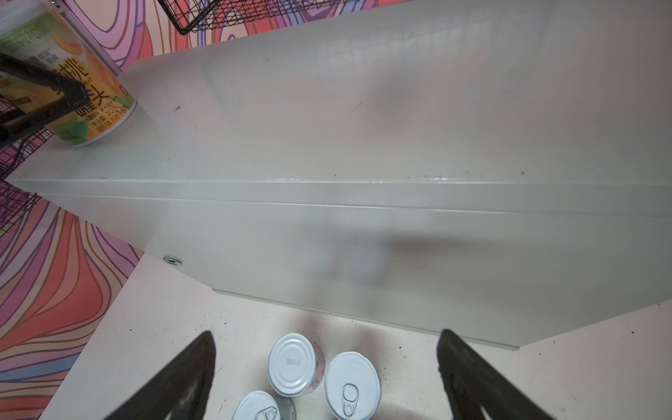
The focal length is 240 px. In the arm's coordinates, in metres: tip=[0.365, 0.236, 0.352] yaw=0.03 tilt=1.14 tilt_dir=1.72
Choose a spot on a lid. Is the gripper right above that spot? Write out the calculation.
Lid: at (351, 378)
Where the gripper would land: (373, 383)
Error right in the picture ≈ -0.028 m
Error up in the picture ≈ 0.006 m
Picture right, in the arm's axes = (cos(yaw), sin(yaw)) = (cos(0.03), sin(0.03)) = (1.000, 0.030)
Picture up, in the arm's axes = (-sin(yaw), cos(yaw)) = (-0.030, 1.000)
Move = error right * picture right + error up * picture up = -0.028 * (1.000, 0.030) + 0.006 * (-0.030, 1.000) = (-0.028, 0.005) m
New position = tip + move = (0.365, 0.236) + (-0.028, 0.005) = (0.337, 0.241) m
Length of the move = sqrt((-0.028)^2 + 0.005^2) = 0.028 m
Lined up (within 0.02 m)? 0.028 >= 0.02, so no
